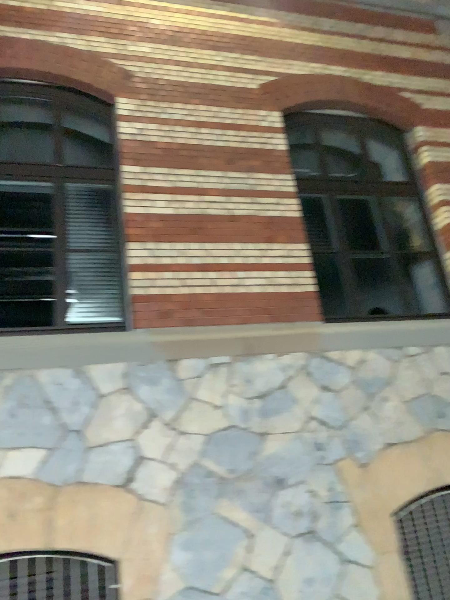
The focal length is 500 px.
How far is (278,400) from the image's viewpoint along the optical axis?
13.1ft

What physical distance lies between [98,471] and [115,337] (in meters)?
0.99

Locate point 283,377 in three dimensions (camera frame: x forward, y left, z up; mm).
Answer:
(4066, -484, -679)

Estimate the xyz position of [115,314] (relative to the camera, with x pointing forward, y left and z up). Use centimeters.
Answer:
(443, 96, -18)

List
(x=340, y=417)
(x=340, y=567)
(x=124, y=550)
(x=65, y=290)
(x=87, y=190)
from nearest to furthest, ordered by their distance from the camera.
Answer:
(x=124, y=550) < (x=340, y=567) < (x=340, y=417) < (x=65, y=290) < (x=87, y=190)

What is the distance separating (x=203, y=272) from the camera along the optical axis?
14.4ft

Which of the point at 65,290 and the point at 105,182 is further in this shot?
the point at 105,182

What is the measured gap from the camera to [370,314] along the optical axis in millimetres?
4945

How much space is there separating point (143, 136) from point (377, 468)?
361 cm

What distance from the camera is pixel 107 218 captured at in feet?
15.4

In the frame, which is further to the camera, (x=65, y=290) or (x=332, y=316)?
(x=332, y=316)

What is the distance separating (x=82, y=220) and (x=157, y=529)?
8.88 feet

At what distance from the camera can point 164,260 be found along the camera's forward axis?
4.33 m

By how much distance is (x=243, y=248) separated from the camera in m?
4.57

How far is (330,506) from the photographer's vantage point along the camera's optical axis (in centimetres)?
376

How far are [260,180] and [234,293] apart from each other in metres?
1.25

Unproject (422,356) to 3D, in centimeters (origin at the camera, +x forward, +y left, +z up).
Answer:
(448, -177, -56)

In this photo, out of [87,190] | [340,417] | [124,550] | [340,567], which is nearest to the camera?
[124,550]

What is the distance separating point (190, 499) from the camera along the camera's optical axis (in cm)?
353

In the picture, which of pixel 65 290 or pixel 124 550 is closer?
pixel 124 550

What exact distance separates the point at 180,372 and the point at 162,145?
2.25m

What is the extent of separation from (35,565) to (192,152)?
3619 millimetres

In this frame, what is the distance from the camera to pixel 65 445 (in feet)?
11.4
